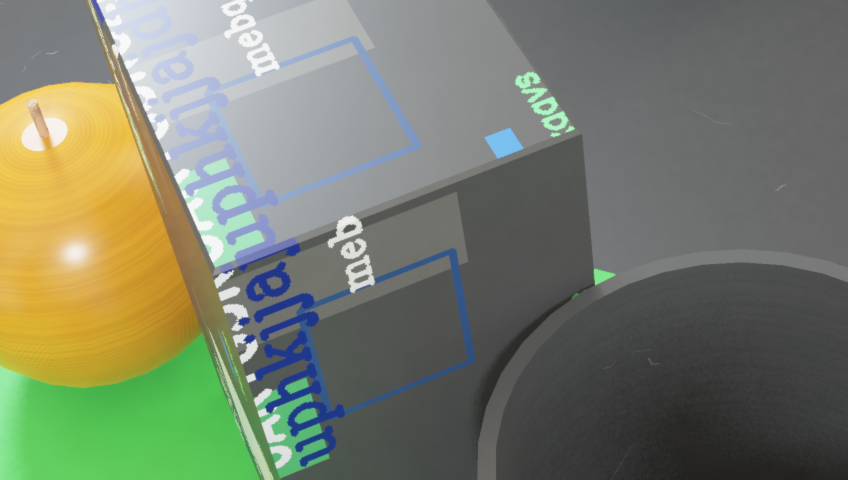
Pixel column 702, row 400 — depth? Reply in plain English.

The distance between the camera and pixel column 702, row 400 comes out to 0.338 metres.

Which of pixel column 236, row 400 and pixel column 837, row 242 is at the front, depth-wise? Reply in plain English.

Measured from the camera, the closer of pixel column 236, row 400 and pixel column 837, row 242 is pixel column 236, row 400.

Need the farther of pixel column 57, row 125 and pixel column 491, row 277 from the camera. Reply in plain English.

Given pixel column 57, row 125 and pixel column 491, row 277, the farther one from the lens is pixel column 57, row 125.

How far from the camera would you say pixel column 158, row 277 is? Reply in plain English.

The distance from the camera to pixel column 158, row 277 is 0.411 metres.

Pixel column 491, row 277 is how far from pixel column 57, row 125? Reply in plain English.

The segment joining pixel column 57, row 125 and pixel column 491, row 277 has a length of 0.155 metres.

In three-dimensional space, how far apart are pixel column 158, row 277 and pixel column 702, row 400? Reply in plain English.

The vector from pixel column 158, row 277 to pixel column 702, row 400 has a length of 0.138 metres.

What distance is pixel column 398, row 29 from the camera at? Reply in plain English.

The image puts pixel column 398, row 29 at a depth of 0.304 metres.

